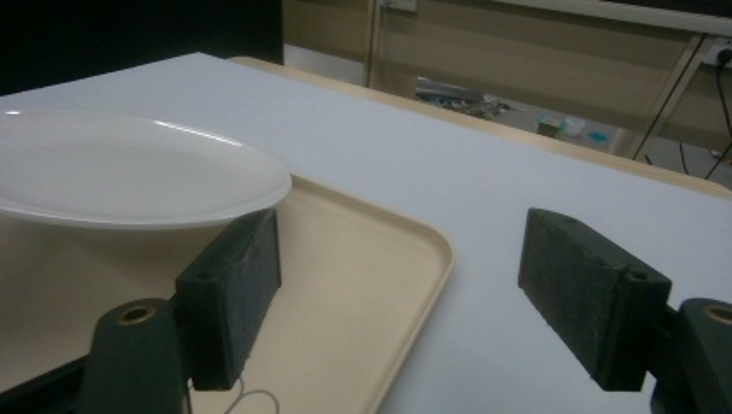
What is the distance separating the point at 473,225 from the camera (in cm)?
31.5

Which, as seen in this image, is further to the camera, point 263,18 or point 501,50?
point 501,50

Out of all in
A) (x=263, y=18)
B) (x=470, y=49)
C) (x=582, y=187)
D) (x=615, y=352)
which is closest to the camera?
(x=615, y=352)

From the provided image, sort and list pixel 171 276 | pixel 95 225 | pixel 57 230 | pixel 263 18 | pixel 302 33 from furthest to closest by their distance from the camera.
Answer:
pixel 302 33 → pixel 263 18 → pixel 57 230 → pixel 171 276 → pixel 95 225

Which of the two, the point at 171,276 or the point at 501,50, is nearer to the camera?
the point at 171,276

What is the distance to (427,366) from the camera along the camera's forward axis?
208 mm

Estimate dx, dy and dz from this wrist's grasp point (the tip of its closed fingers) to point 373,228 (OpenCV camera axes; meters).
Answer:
(-0.002, 0.011, 0.184)

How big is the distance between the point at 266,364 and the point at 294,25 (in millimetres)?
1855

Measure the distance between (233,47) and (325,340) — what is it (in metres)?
1.004

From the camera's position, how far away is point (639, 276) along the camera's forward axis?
68 millimetres

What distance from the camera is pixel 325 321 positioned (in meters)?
0.225

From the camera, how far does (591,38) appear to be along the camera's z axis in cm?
128.9

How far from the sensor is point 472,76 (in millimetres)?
1559

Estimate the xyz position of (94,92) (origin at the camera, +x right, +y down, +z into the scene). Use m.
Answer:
(-0.343, -0.145, 0.471)

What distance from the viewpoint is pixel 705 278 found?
0.933 feet

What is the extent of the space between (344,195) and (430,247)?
8.3cm

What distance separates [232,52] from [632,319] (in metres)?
1.120

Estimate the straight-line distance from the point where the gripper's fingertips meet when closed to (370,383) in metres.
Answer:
0.120

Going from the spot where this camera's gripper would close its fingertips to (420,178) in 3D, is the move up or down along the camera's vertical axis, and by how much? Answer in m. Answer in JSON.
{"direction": "up", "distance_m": 0.034}

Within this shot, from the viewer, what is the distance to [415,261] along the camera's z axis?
271 mm

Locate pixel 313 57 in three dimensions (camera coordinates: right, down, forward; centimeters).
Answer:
(-26.2, -75.3, 188.9)

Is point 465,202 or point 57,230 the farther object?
point 465,202

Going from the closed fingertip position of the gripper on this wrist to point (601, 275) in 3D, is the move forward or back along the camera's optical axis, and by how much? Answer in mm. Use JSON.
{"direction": "back", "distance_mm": 40}

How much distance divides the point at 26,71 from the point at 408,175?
71.0 centimetres

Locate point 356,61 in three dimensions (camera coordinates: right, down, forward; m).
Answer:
(-0.040, -0.670, 1.723)

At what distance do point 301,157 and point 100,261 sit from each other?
194 mm

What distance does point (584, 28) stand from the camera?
128.1 cm
